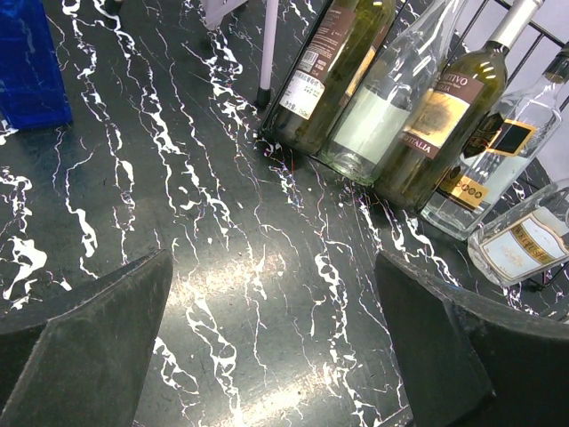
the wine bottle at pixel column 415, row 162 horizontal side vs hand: right
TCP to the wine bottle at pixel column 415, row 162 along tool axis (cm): 25.3
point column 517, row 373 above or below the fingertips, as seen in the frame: below
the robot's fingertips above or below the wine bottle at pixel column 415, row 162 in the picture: below
